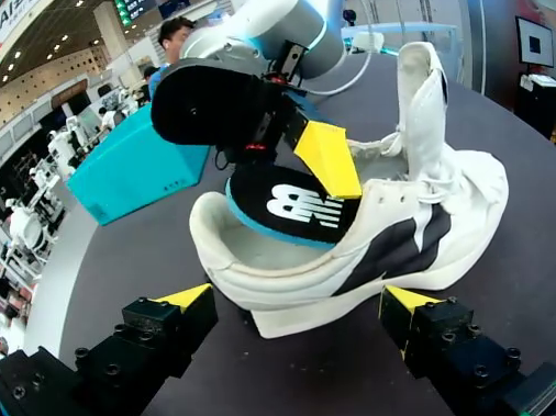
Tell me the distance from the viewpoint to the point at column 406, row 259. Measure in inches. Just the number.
5.2
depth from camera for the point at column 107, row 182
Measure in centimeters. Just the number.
36.4
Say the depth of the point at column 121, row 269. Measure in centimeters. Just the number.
30.8
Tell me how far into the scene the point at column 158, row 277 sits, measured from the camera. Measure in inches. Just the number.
10.7
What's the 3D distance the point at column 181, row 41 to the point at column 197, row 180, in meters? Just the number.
1.079
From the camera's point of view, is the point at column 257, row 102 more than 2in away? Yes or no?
yes
